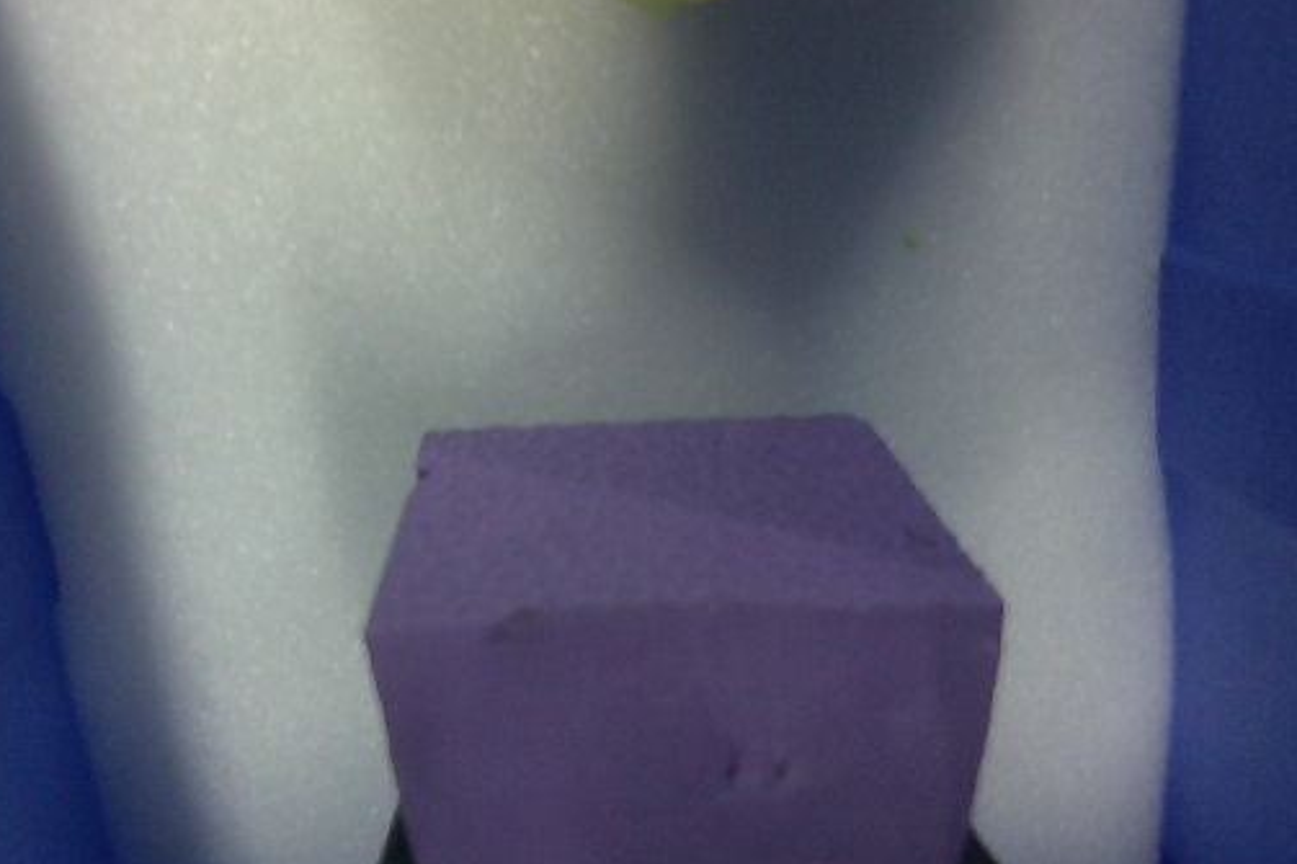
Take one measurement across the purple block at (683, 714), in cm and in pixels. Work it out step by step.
Actual size ≈ 5.7 cm
Edges: (382, 714), (988, 714)
Size in pixels = 988 − 382 = 606 px
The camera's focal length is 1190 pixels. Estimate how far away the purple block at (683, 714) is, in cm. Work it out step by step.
Distance from the camera = focal length × actual size / size in pixels = 1190 × 5.7 / 606 = 11.2 cm
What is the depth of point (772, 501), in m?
0.129
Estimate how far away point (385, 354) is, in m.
0.170
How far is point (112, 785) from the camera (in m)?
0.186
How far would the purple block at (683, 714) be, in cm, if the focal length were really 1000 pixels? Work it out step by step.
Distance from the camera = focal length × actual size / size in pixels = 1000 × 5.7 / 606 = 9.4 cm
